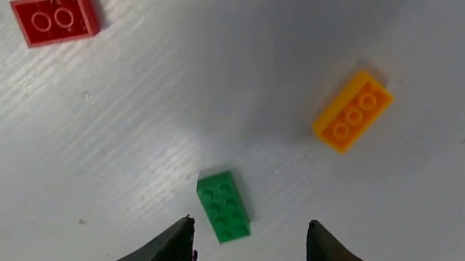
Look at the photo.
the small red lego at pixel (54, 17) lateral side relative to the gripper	left
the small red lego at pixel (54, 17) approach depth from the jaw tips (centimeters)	5.0
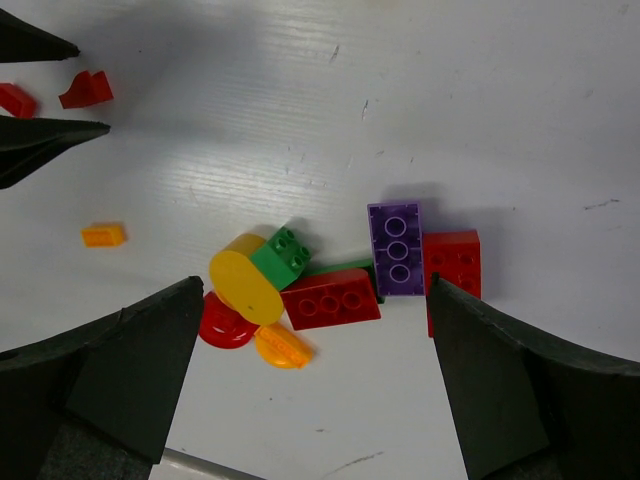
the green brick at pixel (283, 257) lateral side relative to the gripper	left
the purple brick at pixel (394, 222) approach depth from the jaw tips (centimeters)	8.3
